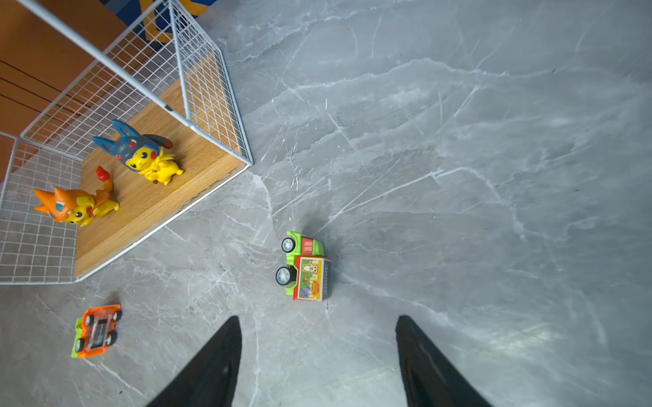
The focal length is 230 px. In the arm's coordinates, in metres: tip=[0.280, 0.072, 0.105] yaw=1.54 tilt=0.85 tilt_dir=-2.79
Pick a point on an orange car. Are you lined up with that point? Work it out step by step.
Orange car: pixel (96, 336)
Going straight down, the gripper lands at: (363, 301)
Error right in the picture ~ -0.294 m
Error up in the picture ~ -0.043 m
Picture right, in the arm's axes = (cos(yaw), sin(yaw)) = (cos(1.54), sin(1.54)) = (0.031, 1.000)
Picture up, in the arm's axes = (-sin(yaw), cos(yaw)) = (-1.000, 0.031)
Move = error right * picture right + error up * picture up = -0.294 * (0.031, 1.000) + (-0.043) * (-1.000, 0.031) = (0.034, -0.295) m
Target = tip + move = (0.280, 0.072) + (0.034, -0.295) = (0.314, -0.223) m
Distance to move = sqrt(0.034**2 + (-0.295)**2) = 0.297 m
Lined up (within 0.02 m)? 0.297 >= 0.02, so no
